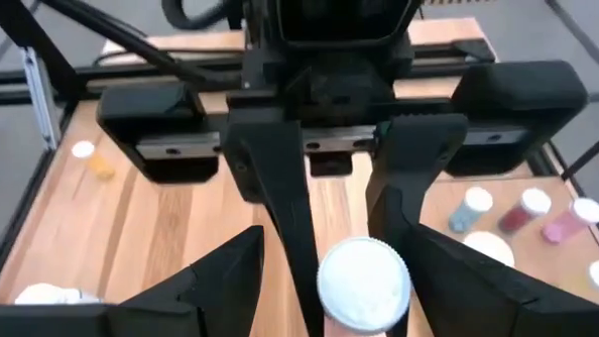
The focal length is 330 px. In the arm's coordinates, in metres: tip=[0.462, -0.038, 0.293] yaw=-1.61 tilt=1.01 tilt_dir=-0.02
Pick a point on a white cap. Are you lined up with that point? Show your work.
White cap: pixel (362, 275)
Going straight down, the gripper lands: below the image
Gap right in the image ≈ 0.007 m
Gap up in the image ≈ -0.016 m (measured parallel to the ground, though from here the point appears above the landing spot)
Image right, in the arm's axes = (cos(yaw), sin(yaw)) = (cos(-1.61), sin(-1.61)) = (-0.039, -0.999)
Image up, in the arm's axes = (-sin(yaw), cos(yaw)) = (0.999, -0.039)
Move = gap right × image right + gap up × image up = 0.007 × (-0.039, -0.999) + (-0.016) × (0.999, -0.039) = (-0.016, -0.006) m
New position = tip + move = (0.462, -0.038) + (-0.016, -0.006) = (0.446, -0.044) m
Length of the move = √((-0.016)² + (-0.006)²) = 0.017 m
Lined up (within 0.02 m)? 0.017 < 0.02, so yes
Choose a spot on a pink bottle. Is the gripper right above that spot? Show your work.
Pink bottle: pixel (584, 213)
Going straight down, the gripper lands: below the image
Gap right in the image ≈ 0.254 m
Gap up in the image ≈ 0.116 m
Image right, in the arm's axes = (cos(yaw), sin(yaw)) = (cos(-1.61), sin(-1.61)) = (-0.039, -0.999)
Image up, in the arm's axes = (-sin(yaw), cos(yaw)) = (0.999, -0.039)
Move = gap right × image right + gap up × image up = 0.254 × (-0.039, -0.999) + 0.116 × (0.999, -0.039) = (0.106, -0.258) m
New position = tip + move = (0.462, -0.038) + (0.106, -0.258) = (0.568, -0.296) m
Length of the move = √(0.106² + (-0.258)²) = 0.279 m
Lined up (within 0.02 m)? 0.279 ≥ 0.02, so no
